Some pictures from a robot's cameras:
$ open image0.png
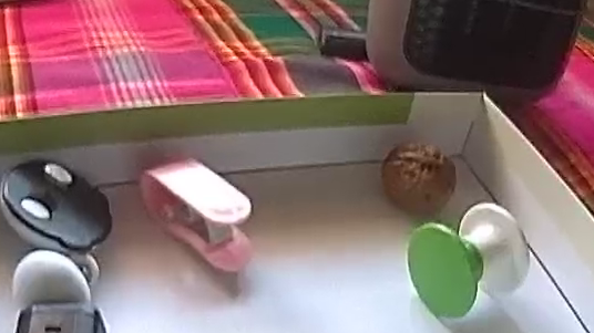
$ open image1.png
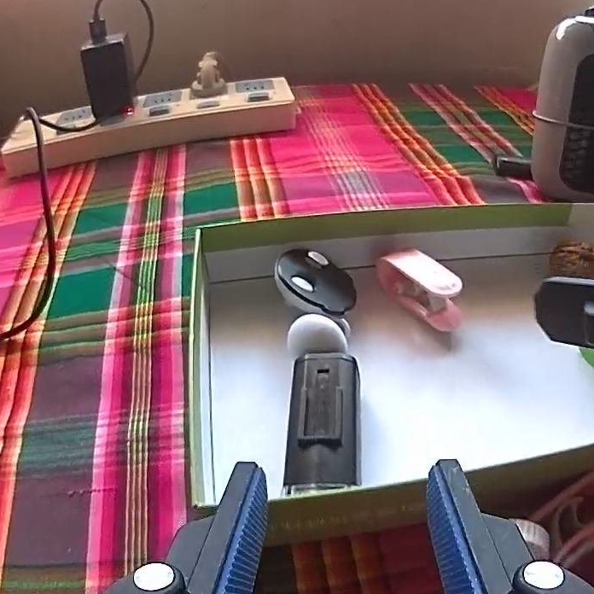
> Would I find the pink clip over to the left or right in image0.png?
left
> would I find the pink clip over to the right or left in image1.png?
right
